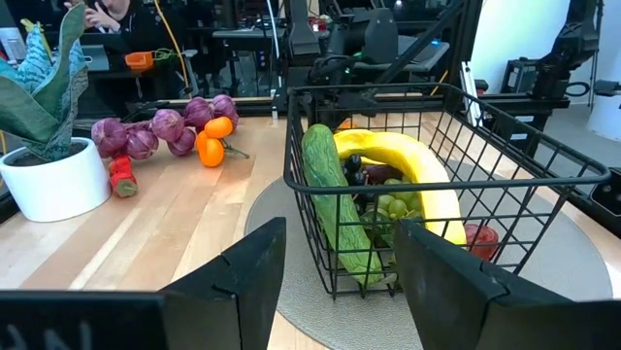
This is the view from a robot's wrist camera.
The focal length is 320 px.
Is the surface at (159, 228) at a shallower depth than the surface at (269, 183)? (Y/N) Y
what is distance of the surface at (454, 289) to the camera 0.068 m
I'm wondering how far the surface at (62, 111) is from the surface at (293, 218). 0.297 m
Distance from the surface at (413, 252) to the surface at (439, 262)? 0.013 m
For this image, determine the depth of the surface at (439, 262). 0.074 m
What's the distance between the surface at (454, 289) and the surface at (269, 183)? 0.398 m
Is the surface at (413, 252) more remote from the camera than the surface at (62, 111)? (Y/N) N
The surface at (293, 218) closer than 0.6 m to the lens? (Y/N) Y
